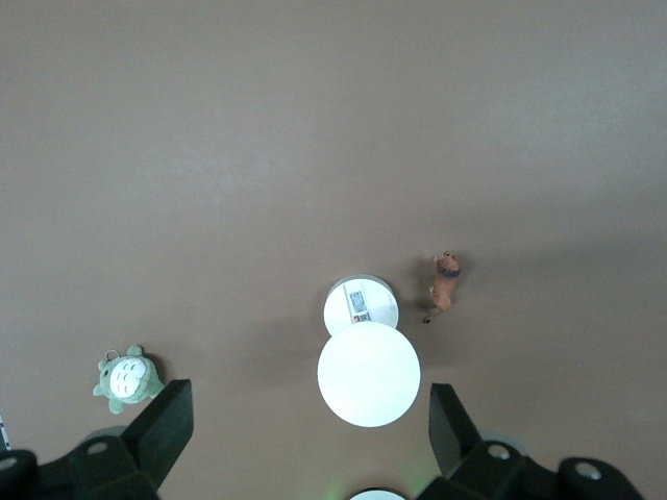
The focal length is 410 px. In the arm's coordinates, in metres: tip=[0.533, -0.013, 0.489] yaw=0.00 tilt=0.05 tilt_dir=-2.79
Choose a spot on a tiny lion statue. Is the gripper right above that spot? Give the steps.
Tiny lion statue: pixel (448, 271)
Spot straight below the gripper: (346, 260)
Offset right in the image ≈ 0.148 m
Offset up in the image ≈ -0.011 m
Image right, in the arm's axes = (cos(yaw), sin(yaw)) = (cos(0.00), sin(0.00)) = (1.000, 0.000)
Image up, in the arm's axes = (-sin(yaw), cos(yaw)) = (0.000, 1.000)
Move = offset right × image right + offset up × image up = 0.148 × (1.000, 0.000) + (-0.011) × (0.000, 1.000) = (0.148, -0.011) m
Goal = tip + move = (0.533, -0.013) + (0.148, -0.011) = (0.681, -0.024) m
Distance to move = √(0.148² + (-0.011)²) = 0.148 m
Lined up (within 0.02 m)? 0.148 ≥ 0.02, so no
